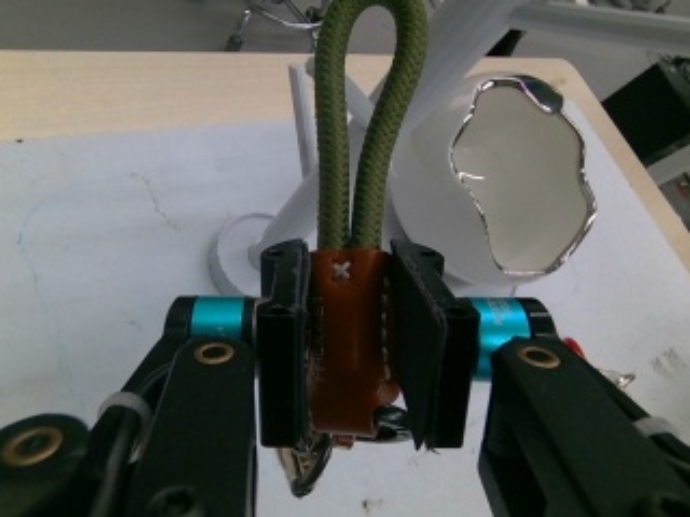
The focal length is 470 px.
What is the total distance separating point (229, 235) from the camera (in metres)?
0.260

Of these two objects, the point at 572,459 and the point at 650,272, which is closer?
the point at 572,459

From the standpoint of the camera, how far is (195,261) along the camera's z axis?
0.258 m

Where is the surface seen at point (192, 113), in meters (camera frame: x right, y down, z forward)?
(-0.108, -0.103, 0.323)

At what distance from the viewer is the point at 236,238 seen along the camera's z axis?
0.859 feet

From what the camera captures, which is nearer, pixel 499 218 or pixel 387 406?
pixel 387 406

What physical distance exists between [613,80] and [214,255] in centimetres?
261.4

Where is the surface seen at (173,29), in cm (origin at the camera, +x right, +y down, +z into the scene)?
(-45.4, -60.9, 119.6)

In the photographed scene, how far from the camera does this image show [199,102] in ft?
1.084

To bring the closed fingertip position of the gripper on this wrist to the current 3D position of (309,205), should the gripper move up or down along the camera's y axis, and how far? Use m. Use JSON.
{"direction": "up", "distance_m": 0.031}

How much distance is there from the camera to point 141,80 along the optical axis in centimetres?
31.3

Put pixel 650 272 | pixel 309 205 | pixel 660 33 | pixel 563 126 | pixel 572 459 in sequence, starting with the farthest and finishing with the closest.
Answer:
pixel 650 272 → pixel 563 126 → pixel 309 205 → pixel 660 33 → pixel 572 459

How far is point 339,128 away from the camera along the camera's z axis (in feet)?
0.331

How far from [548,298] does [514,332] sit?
350mm

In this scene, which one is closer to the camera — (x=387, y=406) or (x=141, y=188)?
(x=387, y=406)

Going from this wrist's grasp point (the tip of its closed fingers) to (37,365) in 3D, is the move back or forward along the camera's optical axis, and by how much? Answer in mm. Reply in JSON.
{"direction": "forward", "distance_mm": 84}

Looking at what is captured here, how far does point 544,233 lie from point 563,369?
28.6 centimetres

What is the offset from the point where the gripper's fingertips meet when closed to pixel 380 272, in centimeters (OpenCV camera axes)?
(0.8, -0.5, -1.4)

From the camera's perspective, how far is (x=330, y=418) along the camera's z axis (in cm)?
9.3

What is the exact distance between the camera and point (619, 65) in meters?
2.472

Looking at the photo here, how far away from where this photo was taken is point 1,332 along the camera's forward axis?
19.6cm

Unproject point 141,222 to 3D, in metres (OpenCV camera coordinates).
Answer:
(-0.113, -0.020, 0.251)

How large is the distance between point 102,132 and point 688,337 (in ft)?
1.827

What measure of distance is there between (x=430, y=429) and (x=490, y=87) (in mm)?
241

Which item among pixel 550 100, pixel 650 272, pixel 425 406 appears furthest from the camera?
pixel 650 272

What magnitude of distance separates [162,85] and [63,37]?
3.125 feet

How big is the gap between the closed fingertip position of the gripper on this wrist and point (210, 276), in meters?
0.164
